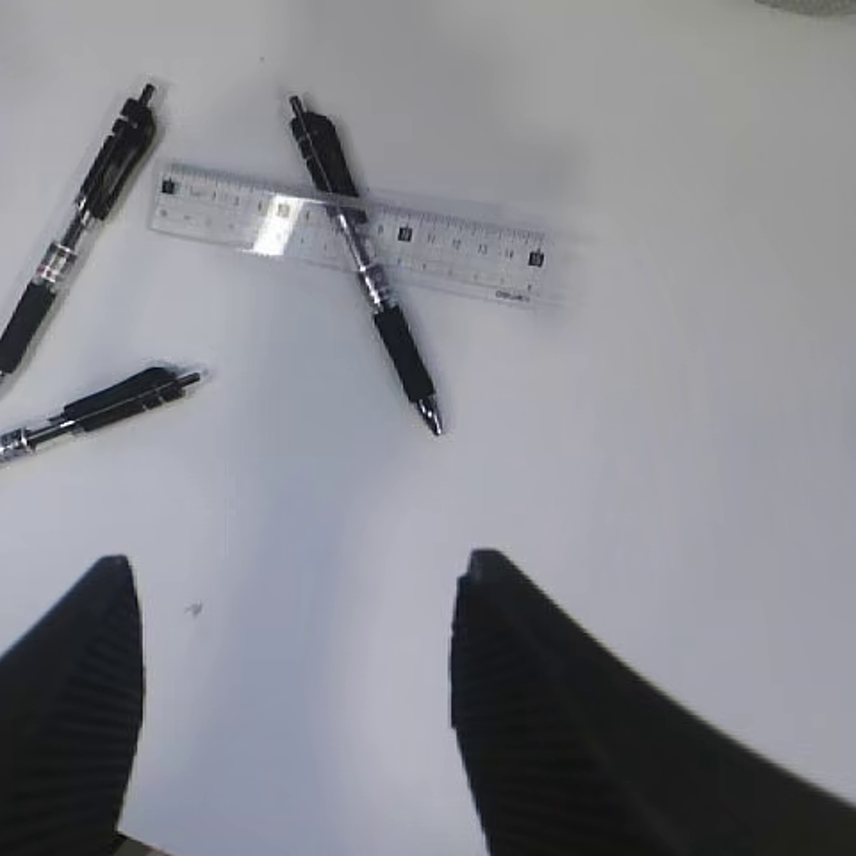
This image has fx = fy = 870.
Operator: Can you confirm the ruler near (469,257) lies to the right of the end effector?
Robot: yep
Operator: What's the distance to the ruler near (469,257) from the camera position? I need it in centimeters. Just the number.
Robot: 33.6
